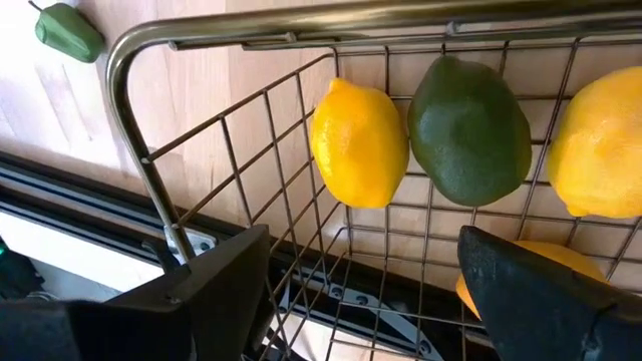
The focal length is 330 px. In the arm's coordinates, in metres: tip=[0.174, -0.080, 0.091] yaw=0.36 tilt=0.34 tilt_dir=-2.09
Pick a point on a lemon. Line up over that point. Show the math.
Lemon: pixel (359, 139)
Going straight down, the gripper lands at: (377, 160)
Gap right in the image ~ -0.009 m
Gap up in the image ~ 0.009 m
Image right, in the arm's axes = (cos(yaw), sin(yaw)) = (cos(0.36), sin(0.36)) = (0.936, 0.352)
Image up, in the arm's axes = (-sin(yaw), cos(yaw)) = (-0.352, 0.936)
Move = gap right * image right + gap up * image up = -0.009 * (0.936, 0.352) + 0.009 * (-0.352, 0.936) = (-0.012, 0.005) m
Target = tip + move = (0.174, -0.080) + (-0.012, 0.005) = (0.162, -0.075) m
Distance to move = sqrt((-0.012)**2 + 0.005**2) = 0.013 m
Lined up before moving (within 0.02 m)? 0.013 < 0.02, so yes
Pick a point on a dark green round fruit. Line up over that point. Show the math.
Dark green round fruit: pixel (468, 129)
Going straight down, the gripper lands at: (377, 160)
Gap right in the image ~ 0.037 m
Gap up in the image ~ 0.020 m
Image right, in the arm's axes = (cos(yaw), sin(yaw)) = (cos(0.36), sin(0.36)) = (0.936, 0.352)
Image up, in the arm's axes = (-sin(yaw), cos(yaw)) = (-0.352, 0.936)
Move = gap right * image right + gap up * image up = 0.037 * (0.936, 0.352) + 0.020 * (-0.352, 0.936) = (0.028, 0.032) m
Target = tip + move = (0.174, -0.080) + (0.028, 0.032) = (0.202, -0.048) m
Distance to move = sqrt(0.028**2 + 0.032**2) = 0.043 m
Lined up before moving (within 0.02 m)? 0.043 >= 0.02, so no
